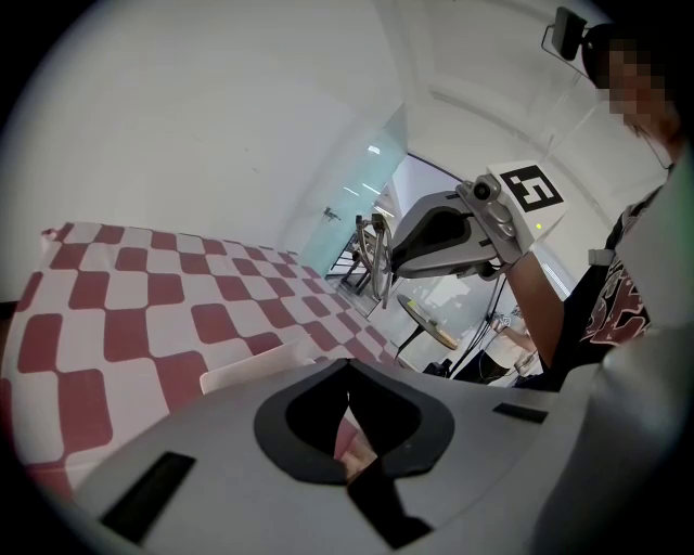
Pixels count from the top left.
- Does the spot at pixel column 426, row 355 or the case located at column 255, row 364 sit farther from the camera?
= spot at pixel column 426, row 355
